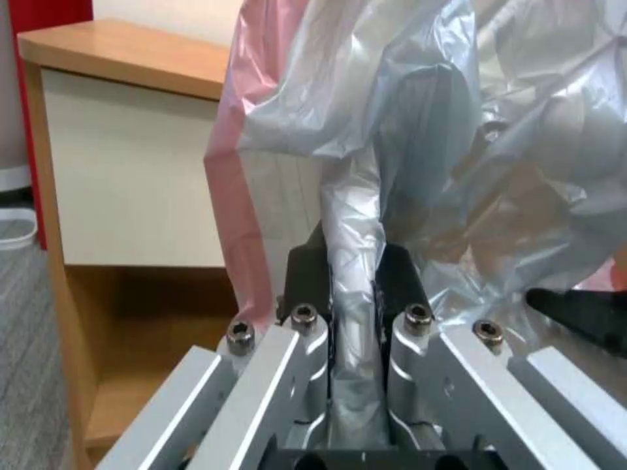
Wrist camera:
Query: What distance separates the surface at (39, 100) from the camera?
A: 265 mm
B: 150 mm
Result: A
Query: What distance separates the surface at (462, 401) from the camera?
A: 118 mm
B: 75 mm
C: 185 mm
D: 291 mm
Result: B
Query: What distance separates the surface at (164, 20) from the camera?
A: 558 mm
B: 1005 mm
Result: A
Query: What distance separates the surface at (64, 144) from the camera?
A: 611 mm
B: 280 mm
C: 414 mm
D: 190 mm
Result: B
Query: What distance separates the surface at (505, 85) from the camera?
A: 28 mm
B: 59 mm
C: 256 mm
D: 123 mm
Result: D
Query: What distance separates the surface at (472, 213) from the camera?
A: 147 mm
B: 67 mm
C: 14 mm
D: 31 mm
Result: A
Query: At what distance from the camera does the surface at (383, 351) appear?
A: 49 mm
B: 98 mm
C: 35 mm
D: 70 mm
Result: B
Query: How far would I have to move to get from the surface at (64, 144) to the surface at (472, 213) in a straight line?
A: 328 mm
B: 191 mm
Result: A
